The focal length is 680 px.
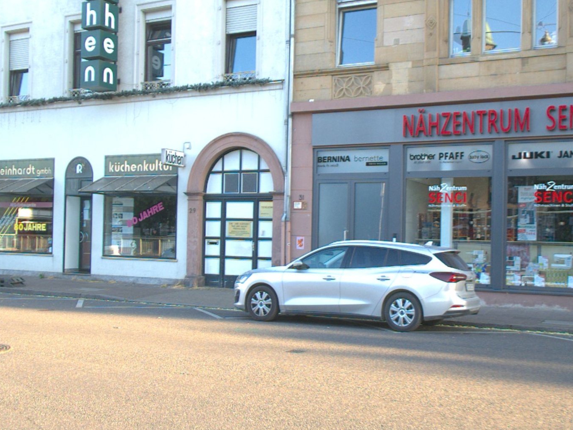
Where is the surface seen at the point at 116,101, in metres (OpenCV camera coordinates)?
(-4.95, -3.16, 20.32)

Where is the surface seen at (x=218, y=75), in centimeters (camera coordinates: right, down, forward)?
(-184, -360, 1868)

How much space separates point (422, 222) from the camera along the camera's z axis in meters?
18.1

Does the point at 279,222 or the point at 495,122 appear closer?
the point at 495,122

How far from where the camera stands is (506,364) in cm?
799

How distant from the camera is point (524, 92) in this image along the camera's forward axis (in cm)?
1452

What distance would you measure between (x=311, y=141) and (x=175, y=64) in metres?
4.86

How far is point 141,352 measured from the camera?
871 centimetres

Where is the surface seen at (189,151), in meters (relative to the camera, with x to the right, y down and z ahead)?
(-2.66, -1.67, 19.04)

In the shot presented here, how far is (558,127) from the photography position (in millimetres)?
14224

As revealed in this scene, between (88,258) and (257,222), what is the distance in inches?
305

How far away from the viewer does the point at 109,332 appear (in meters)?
10.6

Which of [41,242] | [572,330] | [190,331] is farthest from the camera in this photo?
[41,242]

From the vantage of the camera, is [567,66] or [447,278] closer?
[447,278]

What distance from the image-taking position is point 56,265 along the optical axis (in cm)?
2138

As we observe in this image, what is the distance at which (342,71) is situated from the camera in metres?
16.8

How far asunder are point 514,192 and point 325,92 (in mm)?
5708

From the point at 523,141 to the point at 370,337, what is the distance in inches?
266

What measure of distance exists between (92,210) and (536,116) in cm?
1393

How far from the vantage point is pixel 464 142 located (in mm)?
15445

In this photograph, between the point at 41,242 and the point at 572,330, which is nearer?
the point at 572,330

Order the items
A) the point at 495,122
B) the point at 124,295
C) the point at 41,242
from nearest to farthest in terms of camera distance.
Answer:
the point at 495,122 → the point at 124,295 → the point at 41,242

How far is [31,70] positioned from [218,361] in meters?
16.9
